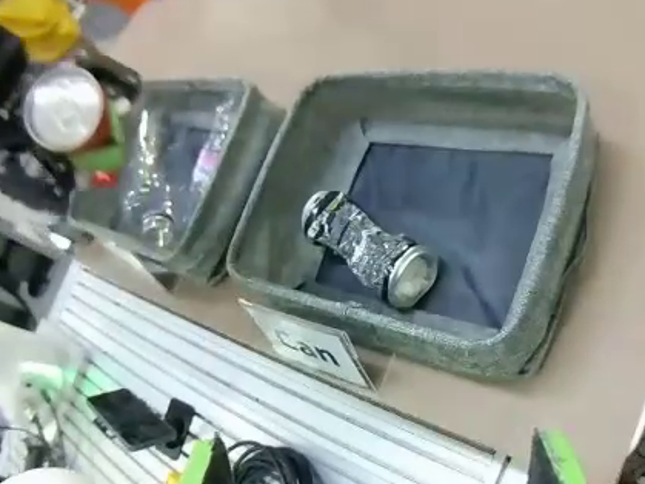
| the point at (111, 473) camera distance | 80.6 centimeters |
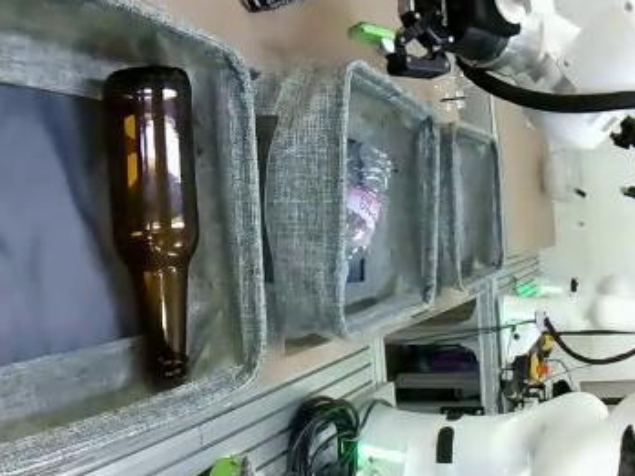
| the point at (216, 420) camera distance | 72.6 centimeters |
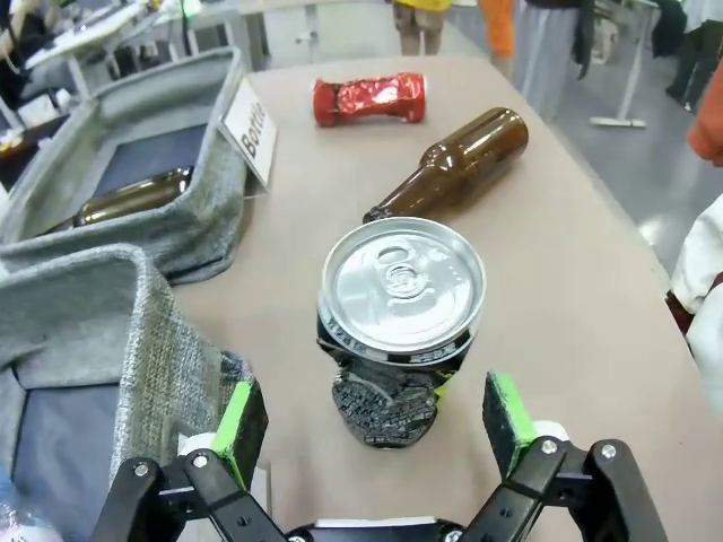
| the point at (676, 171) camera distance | 172.7 centimeters |
